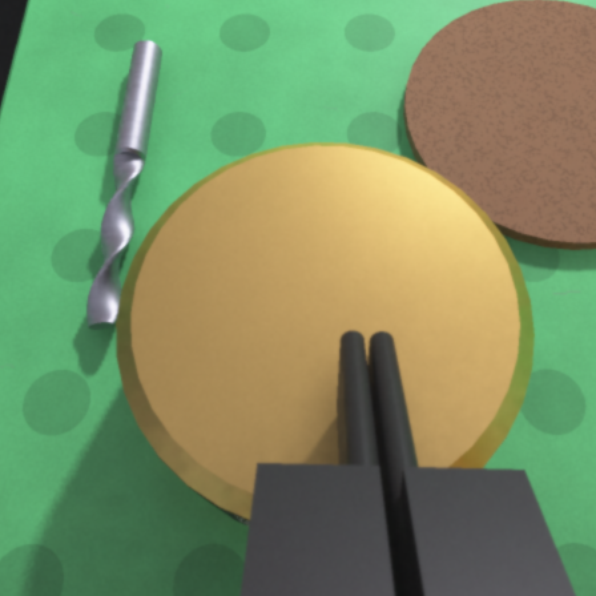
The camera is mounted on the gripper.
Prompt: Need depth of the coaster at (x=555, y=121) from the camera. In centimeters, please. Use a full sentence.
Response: The range from the camera to the coaster at (x=555, y=121) is 18.5 cm.

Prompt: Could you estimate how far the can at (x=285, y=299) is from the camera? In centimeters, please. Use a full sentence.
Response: From where the picture was taken, the can at (x=285, y=299) is about 13.1 cm away.

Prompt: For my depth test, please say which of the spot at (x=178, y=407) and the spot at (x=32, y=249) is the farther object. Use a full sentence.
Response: Between the spot at (x=178, y=407) and the spot at (x=32, y=249), the object deeper in the scene is the spot at (x=32, y=249).

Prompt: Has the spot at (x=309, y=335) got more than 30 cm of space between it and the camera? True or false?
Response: false

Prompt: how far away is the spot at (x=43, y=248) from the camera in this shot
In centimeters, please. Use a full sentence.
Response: The estimated depth of the spot at (x=43, y=248) from the camera is 17.7 cm.

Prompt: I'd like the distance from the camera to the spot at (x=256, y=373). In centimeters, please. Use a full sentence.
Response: The picture puts the spot at (x=256, y=373) at a depth of 12.5 cm.

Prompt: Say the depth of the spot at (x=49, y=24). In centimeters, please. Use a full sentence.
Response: In camera coordinates, the spot at (x=49, y=24) has a depth of 21.0 cm.

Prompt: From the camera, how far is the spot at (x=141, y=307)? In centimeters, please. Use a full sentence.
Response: The spot at (x=141, y=307) appears at a camera distance of 13.1 cm.

